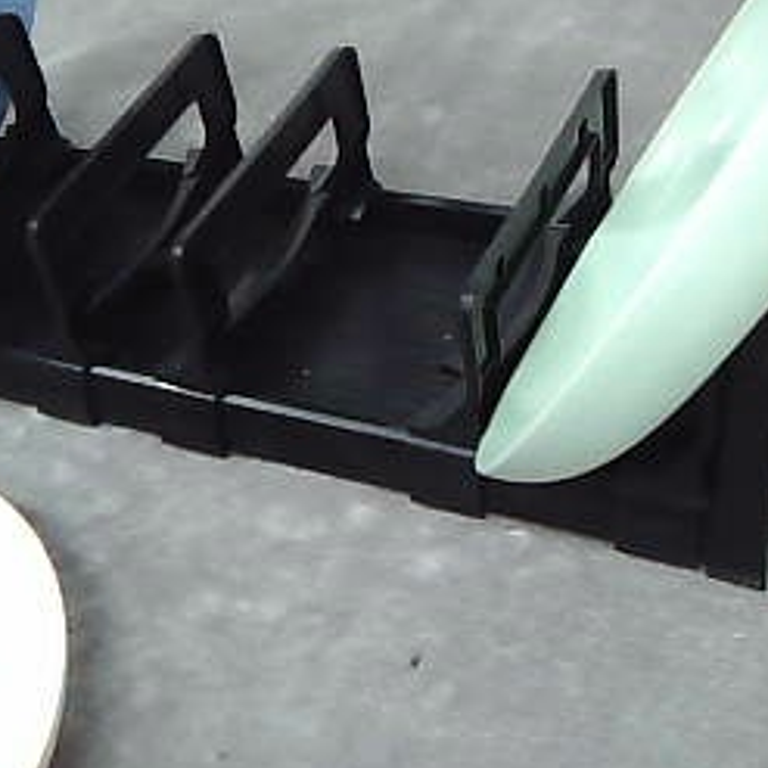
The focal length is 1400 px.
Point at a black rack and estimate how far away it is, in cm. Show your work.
Location: (219, 303)
Opposite edges: (236, 452), (331, 53)
Size in pixels = √((331 − 236)² + (452 − 53)²) = 410 px
True size ≈ 12.4 cm
Distance = focal length × true size ÷ size in pixels = 1400 × 12.4 ÷ 410 = 42.3 cm
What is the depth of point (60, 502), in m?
0.435
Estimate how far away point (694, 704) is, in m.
0.346
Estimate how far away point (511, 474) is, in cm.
32.7
